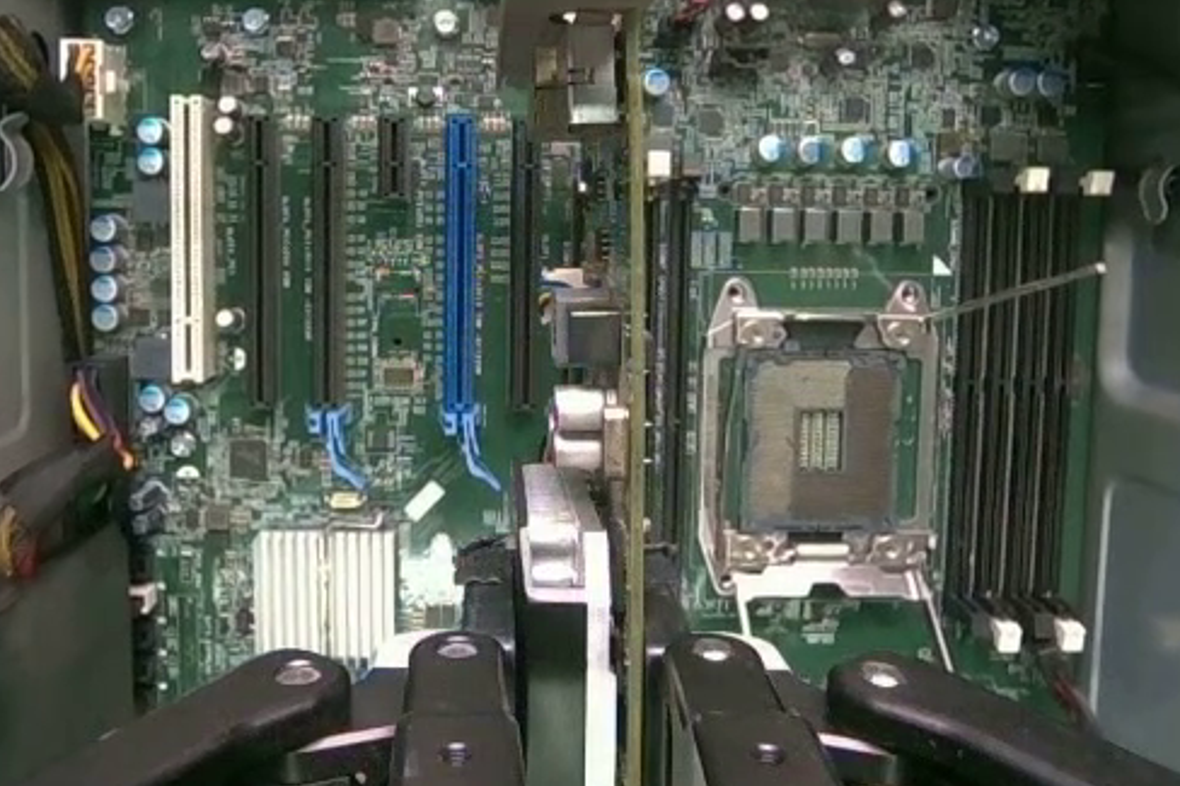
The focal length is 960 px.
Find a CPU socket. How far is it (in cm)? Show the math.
Position in the image: (813, 422)
Opposite edges: (815, 587), (819, 311)
Apparent span = sqrt((819 - 815)^2 + (587 - 311)^2) = 276 px
Actual span ≈ 8.7 cm
Depth = focal length * actual span / apparent span = 960 * 8.7 / 276 = 30.3 cm
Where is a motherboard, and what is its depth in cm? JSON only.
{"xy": [366, 252], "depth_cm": 29.9}
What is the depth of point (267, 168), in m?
0.293
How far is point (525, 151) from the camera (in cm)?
29.6
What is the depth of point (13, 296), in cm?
26.5
